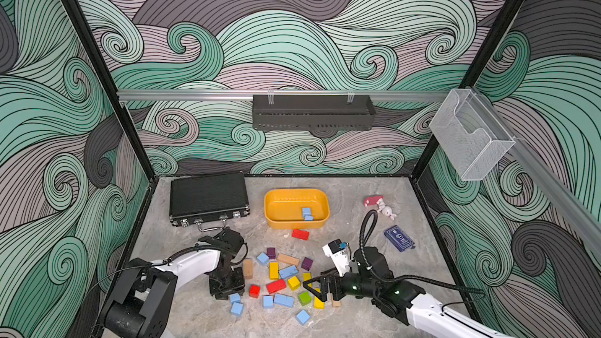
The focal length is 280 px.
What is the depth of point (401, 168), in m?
1.262
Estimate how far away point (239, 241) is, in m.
0.792
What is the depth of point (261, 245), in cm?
101.9
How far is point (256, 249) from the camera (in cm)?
100.1
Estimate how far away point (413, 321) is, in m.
0.565
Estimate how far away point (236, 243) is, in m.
0.783
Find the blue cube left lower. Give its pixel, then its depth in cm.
(237, 308), 84.0 cm
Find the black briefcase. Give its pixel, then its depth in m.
(186, 199), 1.068 m
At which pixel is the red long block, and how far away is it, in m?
(279, 285), 0.911 m
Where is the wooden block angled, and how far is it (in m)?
(281, 257), 0.976 m
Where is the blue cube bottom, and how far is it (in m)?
(302, 317), 0.824 m
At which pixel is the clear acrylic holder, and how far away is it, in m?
(470, 134), 0.802 m
